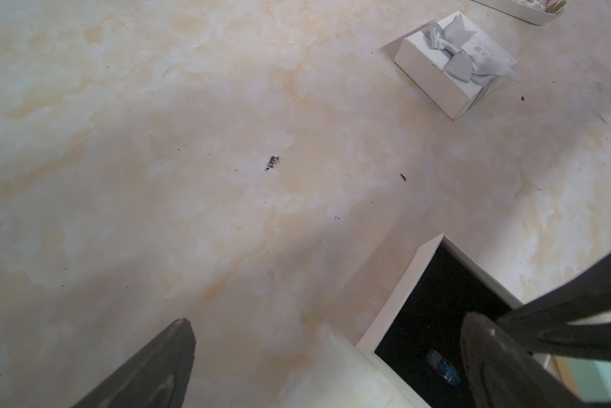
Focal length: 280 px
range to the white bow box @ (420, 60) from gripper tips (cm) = 21.9
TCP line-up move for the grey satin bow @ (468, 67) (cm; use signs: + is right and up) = 11.7, 5.8
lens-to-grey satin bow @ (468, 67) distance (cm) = 23.1
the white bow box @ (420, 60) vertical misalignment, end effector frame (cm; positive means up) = 6.2
